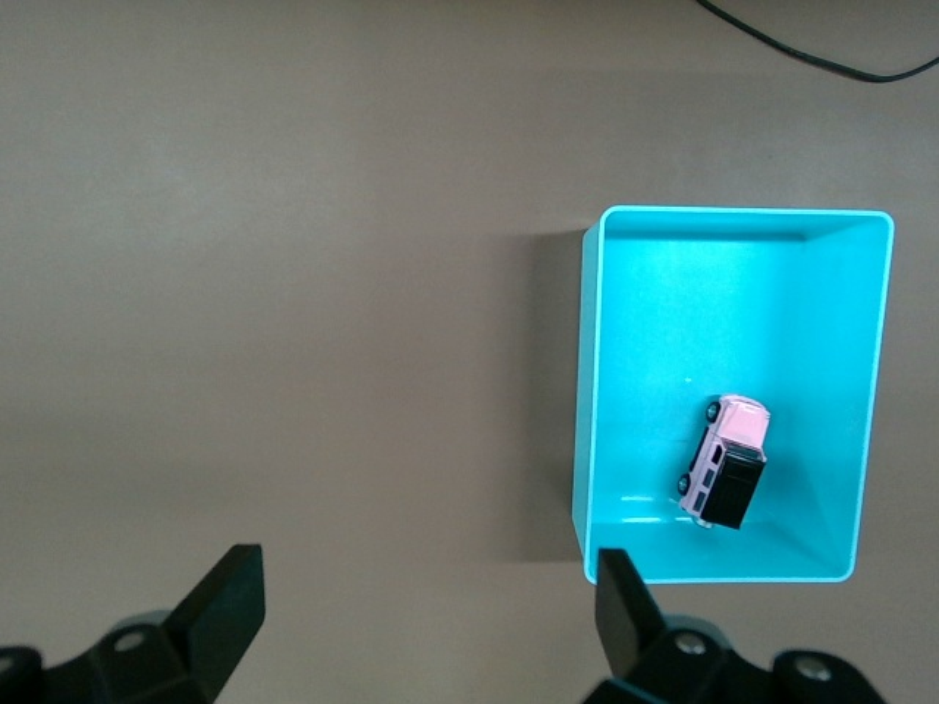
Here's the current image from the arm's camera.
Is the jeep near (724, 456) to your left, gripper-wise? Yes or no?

No.

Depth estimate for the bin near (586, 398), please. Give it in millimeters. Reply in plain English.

It's about 502 mm away.

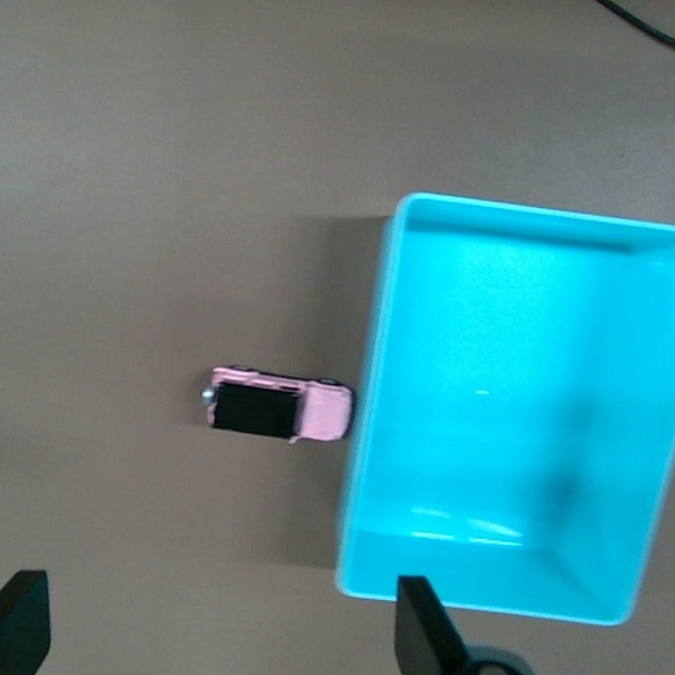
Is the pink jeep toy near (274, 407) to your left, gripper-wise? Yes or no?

No.

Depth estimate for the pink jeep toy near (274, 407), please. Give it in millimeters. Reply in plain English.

It's about 507 mm away.

